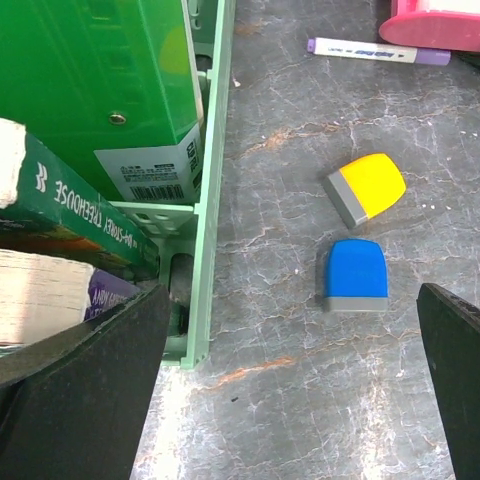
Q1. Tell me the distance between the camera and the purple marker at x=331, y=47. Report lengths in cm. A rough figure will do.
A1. 35 cm

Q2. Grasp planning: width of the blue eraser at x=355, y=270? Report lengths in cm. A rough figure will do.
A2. 4 cm

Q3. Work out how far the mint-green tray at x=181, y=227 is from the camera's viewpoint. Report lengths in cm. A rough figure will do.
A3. 27 cm

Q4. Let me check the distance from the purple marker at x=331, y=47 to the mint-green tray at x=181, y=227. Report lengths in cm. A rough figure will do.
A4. 20 cm

